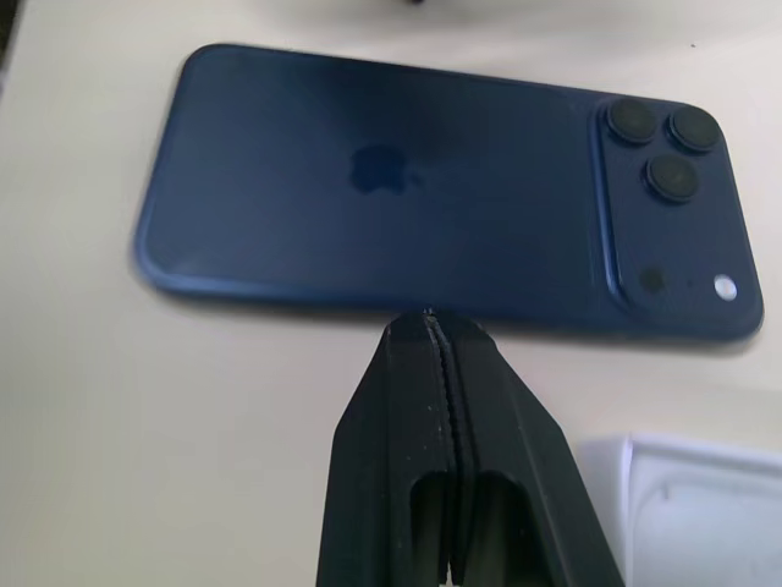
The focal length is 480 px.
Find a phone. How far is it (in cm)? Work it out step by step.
Pixel: (319, 180)
Endpoints: (154, 164), (743, 222)
Span in pixels = sqrt((743 - 154)^2 + (222 - 164)^2) = 592 px
True span: about 17.0 cm
Distance = focal length * true span / span in pixels = 480 * 17.0 / 592 = 13.8 cm
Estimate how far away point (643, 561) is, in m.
0.099
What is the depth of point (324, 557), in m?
0.052
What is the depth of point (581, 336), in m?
0.129
